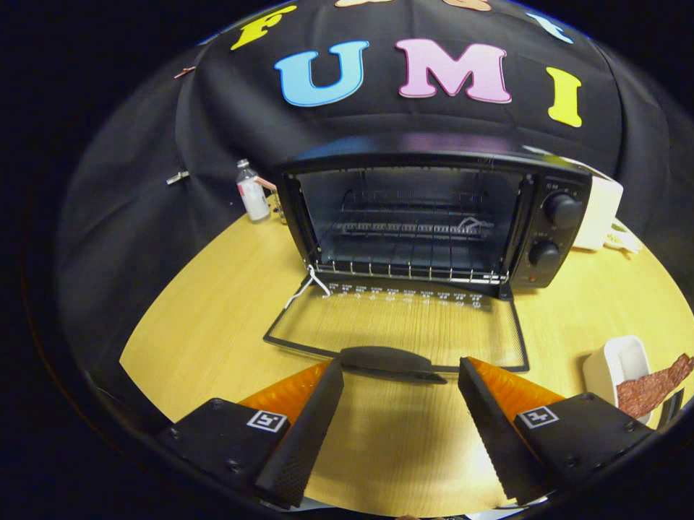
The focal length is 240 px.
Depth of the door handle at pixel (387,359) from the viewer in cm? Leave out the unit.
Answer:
20.3
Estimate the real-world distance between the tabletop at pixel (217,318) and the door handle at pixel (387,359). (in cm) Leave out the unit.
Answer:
28.8
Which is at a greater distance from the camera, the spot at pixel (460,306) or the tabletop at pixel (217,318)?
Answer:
tabletop at pixel (217,318)
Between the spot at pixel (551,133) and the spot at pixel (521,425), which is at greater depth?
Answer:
spot at pixel (551,133)
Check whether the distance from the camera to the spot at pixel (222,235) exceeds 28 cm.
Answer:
Yes.
